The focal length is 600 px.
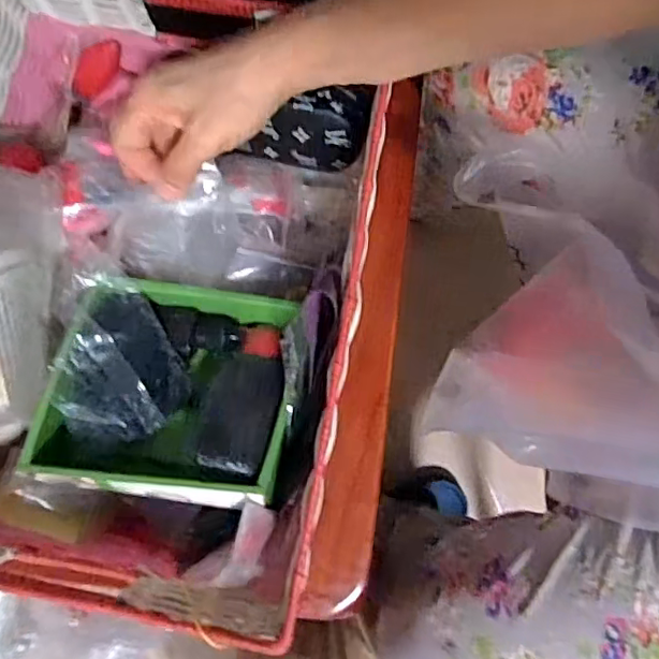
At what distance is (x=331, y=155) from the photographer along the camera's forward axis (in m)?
0.396

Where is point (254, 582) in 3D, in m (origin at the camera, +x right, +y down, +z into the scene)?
(-0.041, 0.138, 0.348)

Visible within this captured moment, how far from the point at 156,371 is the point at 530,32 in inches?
11.46

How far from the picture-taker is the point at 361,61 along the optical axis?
0.309 m

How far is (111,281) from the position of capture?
0.379 meters

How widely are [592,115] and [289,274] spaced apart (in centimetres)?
24.6

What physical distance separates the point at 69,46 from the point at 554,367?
39.1cm

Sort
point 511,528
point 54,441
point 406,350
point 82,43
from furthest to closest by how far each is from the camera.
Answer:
point 406,350 → point 511,528 → point 82,43 → point 54,441

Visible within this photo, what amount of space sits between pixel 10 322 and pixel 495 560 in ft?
1.113

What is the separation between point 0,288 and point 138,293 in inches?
3.35

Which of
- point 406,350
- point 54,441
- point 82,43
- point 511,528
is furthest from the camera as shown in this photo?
point 406,350

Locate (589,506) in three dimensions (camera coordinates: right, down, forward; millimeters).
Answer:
(182, 121, 433)

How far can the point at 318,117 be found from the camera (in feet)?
1.218

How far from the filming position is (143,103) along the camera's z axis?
1.050 ft

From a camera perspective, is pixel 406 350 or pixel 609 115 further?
pixel 406 350

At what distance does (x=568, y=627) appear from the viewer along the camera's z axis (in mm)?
381

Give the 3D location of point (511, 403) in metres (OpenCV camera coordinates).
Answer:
(0.114, 0.044, 0.383)

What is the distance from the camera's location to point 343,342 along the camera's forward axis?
317 mm

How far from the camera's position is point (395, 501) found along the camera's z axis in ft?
2.842

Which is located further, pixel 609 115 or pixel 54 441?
pixel 609 115

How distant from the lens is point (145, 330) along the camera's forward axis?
1.259 feet

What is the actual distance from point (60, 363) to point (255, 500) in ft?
0.464
